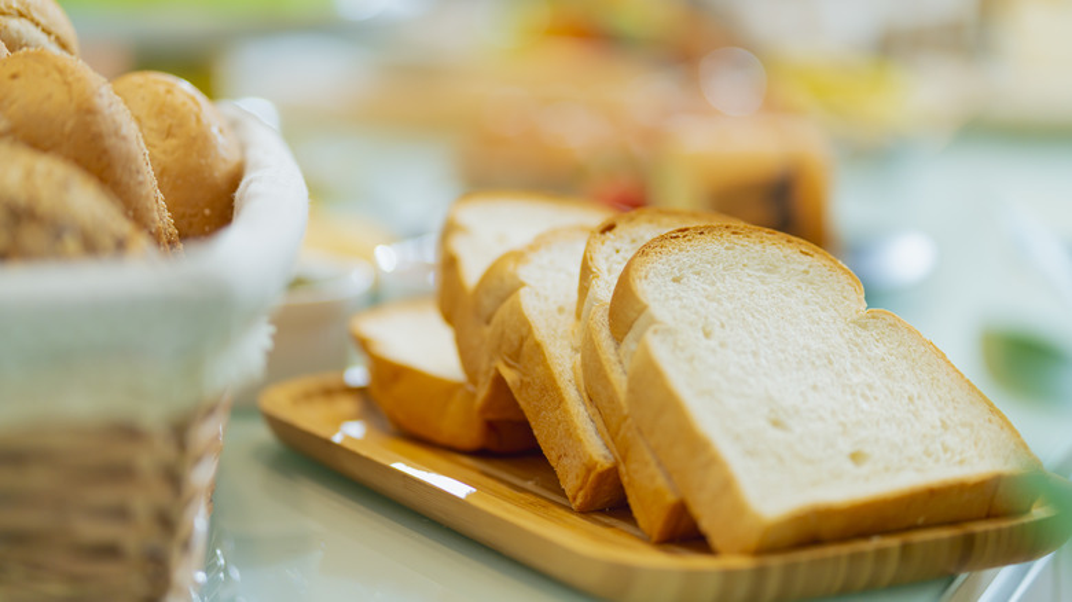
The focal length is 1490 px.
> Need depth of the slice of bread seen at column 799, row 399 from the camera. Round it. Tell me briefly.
Roughly 38 centimetres.
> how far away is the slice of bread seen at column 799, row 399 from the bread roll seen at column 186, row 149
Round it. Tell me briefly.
Roughly 18 centimetres.
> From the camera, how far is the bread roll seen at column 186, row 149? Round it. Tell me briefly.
Roughly 40 centimetres from the viewpoint.
